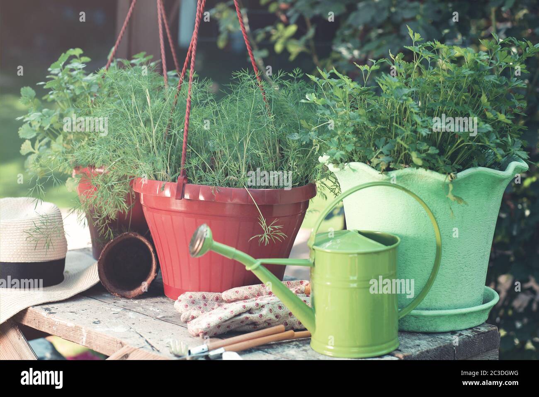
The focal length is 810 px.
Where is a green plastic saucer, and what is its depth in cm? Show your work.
Position in the image: (449, 316)
Edge pixels: (399, 328), (499, 299)
Size in the image = sqrt((499 - 399)^2 + (328 - 299)^2) = 104 px
True size ≈ 14.7 cm
Depth = focal length * true size / size in the image = 810 * 14.7 / 104 = 114.5 cm
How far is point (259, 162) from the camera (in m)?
1.247
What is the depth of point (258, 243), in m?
1.240
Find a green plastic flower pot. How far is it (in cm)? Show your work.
Position in the image: (419, 235)
Edge pixels: (396, 170), (484, 321)
Size in the image = sqrt((484 - 396)^2 + (321 - 170)^2) = 175 px
True size ≈ 24.0 cm
Depth = focal length * true size / size in the image = 810 * 24.0 / 175 = 111.1 cm
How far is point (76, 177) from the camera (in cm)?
143.5
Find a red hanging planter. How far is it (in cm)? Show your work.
Position in the image: (224, 226)
Edge pixels: (154, 238), (303, 219)
Size in the image = sqrt((303 - 154)^2 + (238 - 219)^2) = 150 px
True size ≈ 22.9 cm
Depth = focal length * true size / size in the image = 810 * 22.9 / 150 = 123.7 cm
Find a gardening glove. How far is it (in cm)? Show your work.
Position in the image: (239, 309)
Edge pixels: (181, 314), (310, 303)
Size in the image = sqrt((310 - 181)^2 + (314 - 303)^2) = 129 px
True size ≈ 18.3 cm
Depth = focal length * true size / size in the image = 810 * 18.3 / 129 = 114.9 cm
